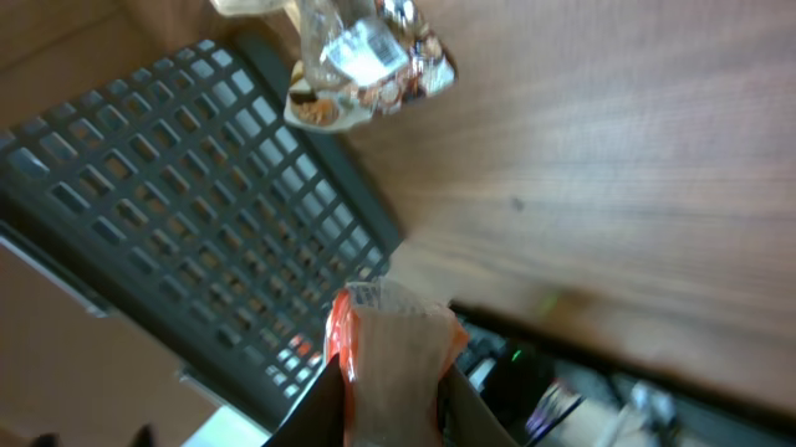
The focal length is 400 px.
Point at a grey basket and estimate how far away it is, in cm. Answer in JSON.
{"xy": [200, 212], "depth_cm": 37.3}
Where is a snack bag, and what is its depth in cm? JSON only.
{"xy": [396, 335], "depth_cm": 7.8}
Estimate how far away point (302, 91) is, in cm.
33.3
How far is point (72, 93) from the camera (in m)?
0.665
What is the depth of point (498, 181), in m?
0.321
